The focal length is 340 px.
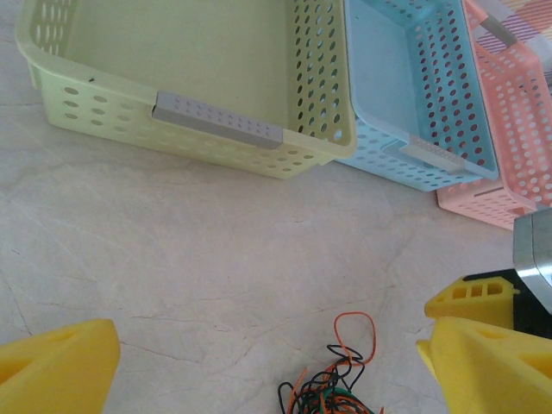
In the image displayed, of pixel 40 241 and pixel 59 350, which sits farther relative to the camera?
pixel 40 241

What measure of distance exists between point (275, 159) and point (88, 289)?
15.7 cm

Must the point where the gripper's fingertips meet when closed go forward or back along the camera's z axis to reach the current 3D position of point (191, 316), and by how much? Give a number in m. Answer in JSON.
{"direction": "forward", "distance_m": 0.144}

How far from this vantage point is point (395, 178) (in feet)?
1.24

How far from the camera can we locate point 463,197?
39.0 cm

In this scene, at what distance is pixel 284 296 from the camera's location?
279mm

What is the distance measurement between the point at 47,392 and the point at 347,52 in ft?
0.94

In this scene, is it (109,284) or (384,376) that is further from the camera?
(384,376)

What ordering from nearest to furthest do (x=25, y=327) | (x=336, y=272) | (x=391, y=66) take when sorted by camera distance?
1. (x=25, y=327)
2. (x=336, y=272)
3. (x=391, y=66)

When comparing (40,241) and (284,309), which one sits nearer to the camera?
(40,241)

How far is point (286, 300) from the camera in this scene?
27.9cm

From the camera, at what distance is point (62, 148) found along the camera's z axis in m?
0.23

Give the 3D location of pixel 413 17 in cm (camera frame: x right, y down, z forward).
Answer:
(20.6, -27.5, 48.4)

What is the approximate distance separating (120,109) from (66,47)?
9.4cm

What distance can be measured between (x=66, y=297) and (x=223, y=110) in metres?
0.15

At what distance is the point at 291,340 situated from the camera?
0.887ft

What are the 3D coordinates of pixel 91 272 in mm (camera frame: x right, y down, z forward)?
(-114, 41, 214)

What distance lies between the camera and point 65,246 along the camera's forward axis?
21.1 cm

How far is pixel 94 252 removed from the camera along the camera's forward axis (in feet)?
0.72

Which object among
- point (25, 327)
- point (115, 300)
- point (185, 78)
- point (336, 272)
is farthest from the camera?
point (336, 272)

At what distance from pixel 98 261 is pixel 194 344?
85mm

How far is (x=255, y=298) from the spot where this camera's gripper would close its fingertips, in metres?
0.18

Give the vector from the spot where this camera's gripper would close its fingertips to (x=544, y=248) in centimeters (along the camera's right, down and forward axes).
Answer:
(12.7, -1.6, 6.4)

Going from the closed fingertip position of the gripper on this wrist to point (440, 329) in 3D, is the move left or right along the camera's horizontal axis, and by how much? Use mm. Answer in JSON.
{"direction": "right", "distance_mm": 44}

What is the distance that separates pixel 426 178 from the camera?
376 mm

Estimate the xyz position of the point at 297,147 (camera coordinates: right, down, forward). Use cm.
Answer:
(1.7, -4.0, 22.4)

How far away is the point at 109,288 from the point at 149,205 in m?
0.06
